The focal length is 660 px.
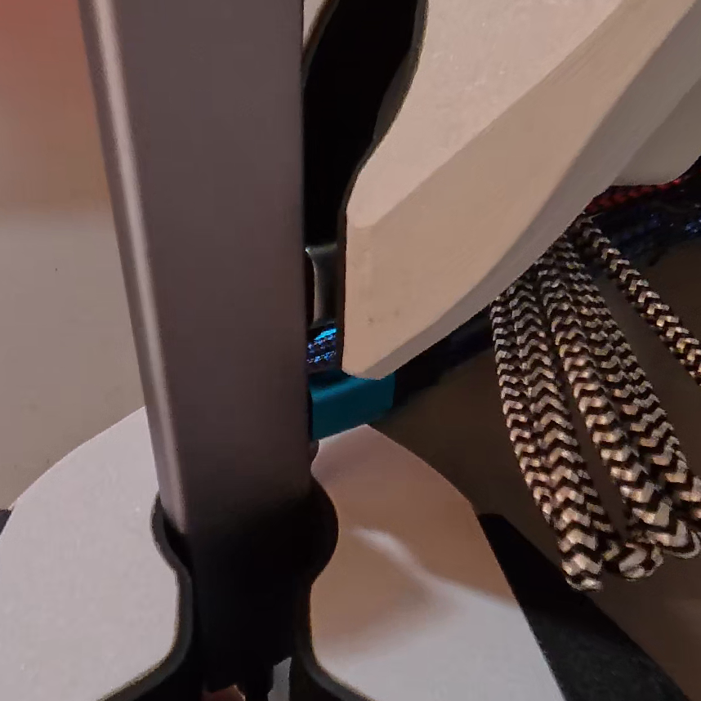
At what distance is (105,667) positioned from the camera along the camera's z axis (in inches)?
2.52

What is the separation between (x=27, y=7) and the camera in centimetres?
25.9

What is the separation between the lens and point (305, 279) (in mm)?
90

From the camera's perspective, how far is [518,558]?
87 millimetres

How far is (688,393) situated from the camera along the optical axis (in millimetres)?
138

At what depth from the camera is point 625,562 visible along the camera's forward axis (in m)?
0.086

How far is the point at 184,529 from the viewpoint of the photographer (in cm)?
8.4

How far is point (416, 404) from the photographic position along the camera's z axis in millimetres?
152

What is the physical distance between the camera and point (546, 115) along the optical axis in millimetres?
69
